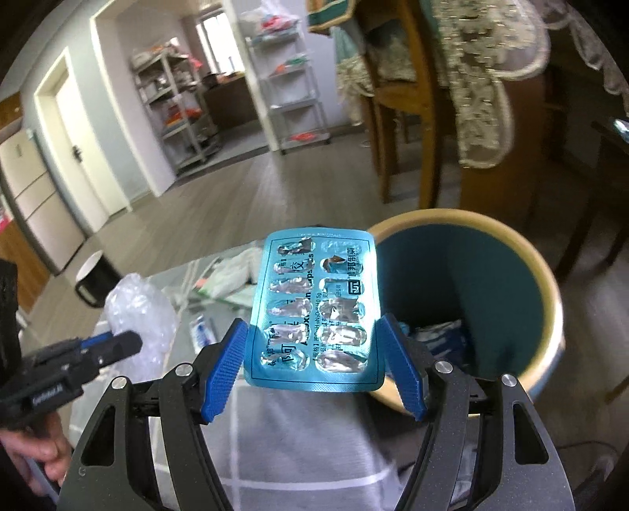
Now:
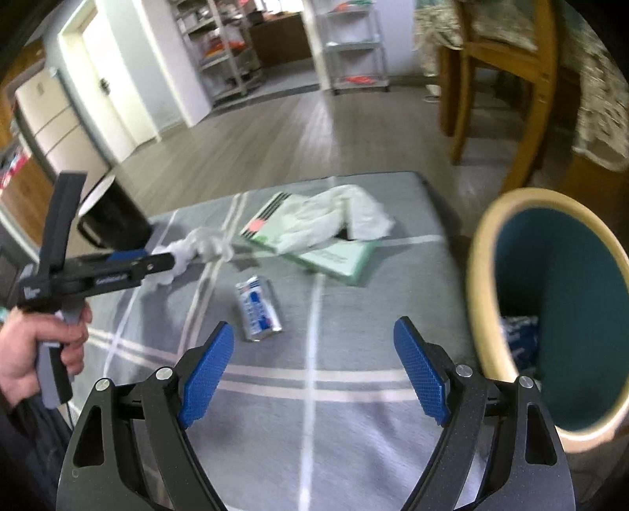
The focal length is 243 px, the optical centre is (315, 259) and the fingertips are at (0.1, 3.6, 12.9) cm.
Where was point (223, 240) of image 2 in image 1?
[182, 295]
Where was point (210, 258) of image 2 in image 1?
[175, 307]
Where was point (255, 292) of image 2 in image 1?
[201, 325]
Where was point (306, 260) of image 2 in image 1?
[230, 301]
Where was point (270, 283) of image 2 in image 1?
[212, 319]
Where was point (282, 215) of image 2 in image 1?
[215, 273]
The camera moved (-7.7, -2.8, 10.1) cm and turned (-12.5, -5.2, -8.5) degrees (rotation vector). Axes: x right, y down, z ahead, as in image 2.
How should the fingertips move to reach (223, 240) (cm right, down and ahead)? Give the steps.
Same point in image 1: (182, 295)
Lens distortion: too large to triangulate
Estimated depth ≈ 23.8 cm
Right of the camera ≈ -9.5 cm
Down from the camera ≈ -2.0 cm
From the fingertips = (right, down, depth) − fingertips = (-9.5, -2.0, 23.8) − (0.1, 3.6, 12.9) = (-9.6, -5.6, 10.9) cm
If I closed now, would that point be between the fingertips? no
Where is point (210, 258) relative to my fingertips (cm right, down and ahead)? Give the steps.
Same point in image 1: (175, 307)
Lens distortion: too large to triangulate
Estimated depth ≈ 25.8 cm
Right of the camera ≈ -11.9 cm
Down from the camera ≈ -0.1 cm
From the fingertips = (right, down, depth) − fingertips = (-11.9, -0.1, 25.8) − (0.1, 3.6, 12.9) = (-12.0, -3.7, 12.9) cm
If I closed now, would that point be between the fingertips? no
